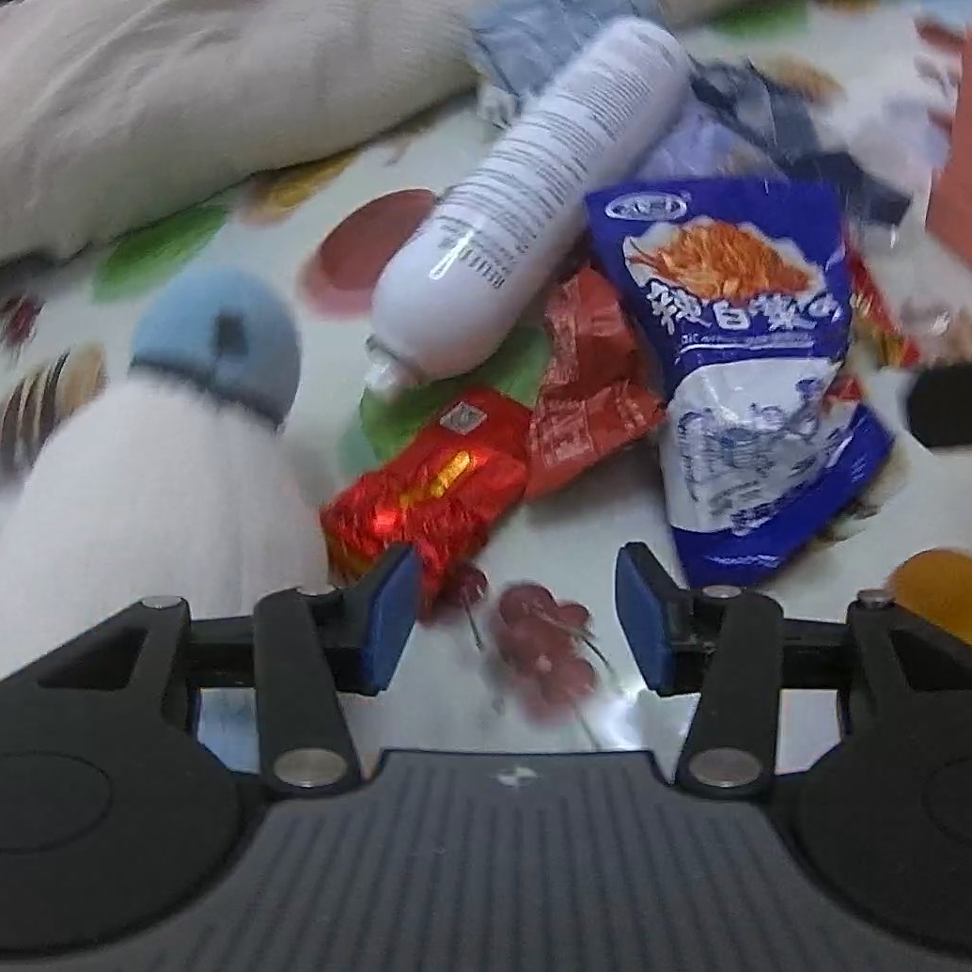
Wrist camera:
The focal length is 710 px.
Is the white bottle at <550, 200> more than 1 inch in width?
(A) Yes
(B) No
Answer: (A) Yes
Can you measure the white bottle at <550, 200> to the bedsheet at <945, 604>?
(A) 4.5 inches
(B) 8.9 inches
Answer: (B) 8.9 inches
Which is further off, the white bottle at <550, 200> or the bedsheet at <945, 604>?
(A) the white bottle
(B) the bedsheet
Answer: (A) the white bottle
